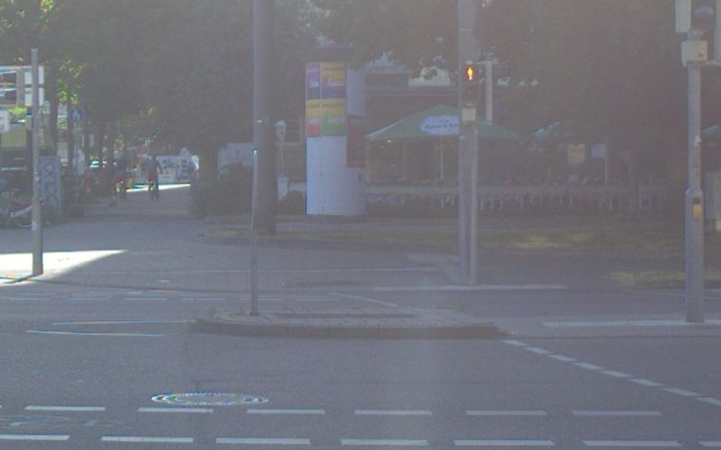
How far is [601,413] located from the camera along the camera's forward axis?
18.5 meters

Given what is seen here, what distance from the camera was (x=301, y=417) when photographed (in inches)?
711

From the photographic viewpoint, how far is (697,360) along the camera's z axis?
22205 mm

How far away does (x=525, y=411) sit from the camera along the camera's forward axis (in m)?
18.4

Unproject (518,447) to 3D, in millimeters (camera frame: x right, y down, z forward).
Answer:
(899, 1261, 16399)

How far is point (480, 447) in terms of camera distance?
53.7 ft

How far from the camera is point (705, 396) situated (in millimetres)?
19502

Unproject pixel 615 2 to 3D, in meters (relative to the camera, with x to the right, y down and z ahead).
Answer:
(3.97, -3.45, 45.05)

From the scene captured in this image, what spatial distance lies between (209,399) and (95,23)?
57845 mm

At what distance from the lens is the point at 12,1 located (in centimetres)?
7895

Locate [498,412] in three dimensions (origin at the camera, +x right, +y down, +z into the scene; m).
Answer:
(0.88, 1.20, 18.47)

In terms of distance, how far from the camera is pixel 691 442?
1691 cm

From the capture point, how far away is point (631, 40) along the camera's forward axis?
47.8m
